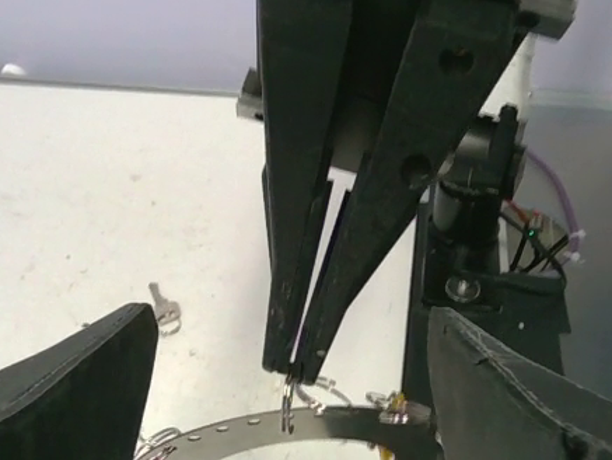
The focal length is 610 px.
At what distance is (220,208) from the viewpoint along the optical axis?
2.140 ft

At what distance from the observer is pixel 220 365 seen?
0.504 m

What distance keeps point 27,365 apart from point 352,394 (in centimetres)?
40.1

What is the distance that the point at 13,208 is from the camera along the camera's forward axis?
0.667 metres

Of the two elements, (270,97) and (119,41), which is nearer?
(270,97)

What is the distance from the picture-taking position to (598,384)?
0.473 metres

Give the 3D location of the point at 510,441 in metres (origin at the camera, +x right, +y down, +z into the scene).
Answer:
(0.028, 0.029, 0.081)

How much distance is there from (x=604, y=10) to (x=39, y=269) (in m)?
0.693

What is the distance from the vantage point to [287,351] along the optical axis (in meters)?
0.187

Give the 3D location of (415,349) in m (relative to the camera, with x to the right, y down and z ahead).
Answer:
(0.092, 0.100, 0.504)

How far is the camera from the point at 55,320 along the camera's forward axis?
0.546 meters

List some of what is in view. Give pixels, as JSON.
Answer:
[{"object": "silver key", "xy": [164, 312]}]

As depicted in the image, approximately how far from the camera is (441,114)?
5.93 inches

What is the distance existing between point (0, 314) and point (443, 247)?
416mm

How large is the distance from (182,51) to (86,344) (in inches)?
32.14

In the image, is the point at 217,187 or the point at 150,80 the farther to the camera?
the point at 150,80

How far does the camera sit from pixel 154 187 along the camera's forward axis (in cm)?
68.4

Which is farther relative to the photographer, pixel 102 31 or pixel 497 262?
pixel 102 31
